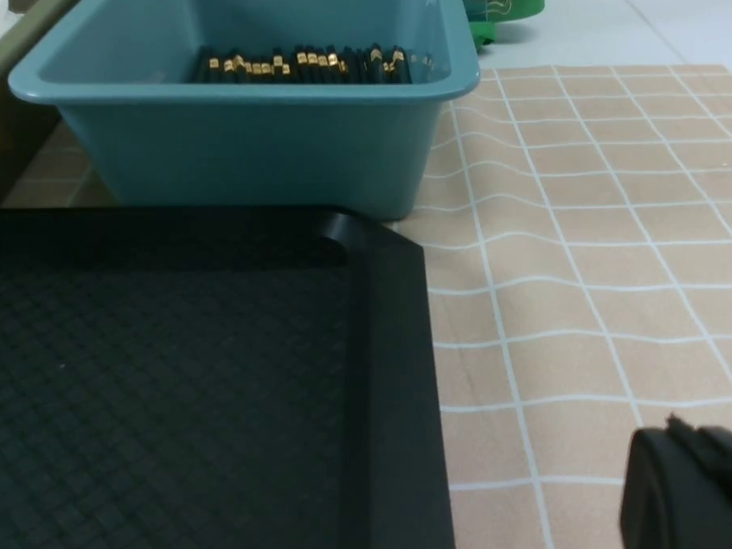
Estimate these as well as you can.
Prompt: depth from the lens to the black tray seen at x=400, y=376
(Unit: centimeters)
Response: 28.3 centimeters

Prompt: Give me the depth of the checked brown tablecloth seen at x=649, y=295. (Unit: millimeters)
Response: 364 millimeters

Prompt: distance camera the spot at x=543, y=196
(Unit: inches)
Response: 17.3 inches

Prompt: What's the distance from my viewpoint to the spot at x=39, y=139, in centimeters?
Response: 47.6 centimeters

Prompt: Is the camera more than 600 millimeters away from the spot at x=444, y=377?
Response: no

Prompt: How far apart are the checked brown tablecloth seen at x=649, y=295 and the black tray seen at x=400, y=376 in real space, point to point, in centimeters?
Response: 15.7 centimeters

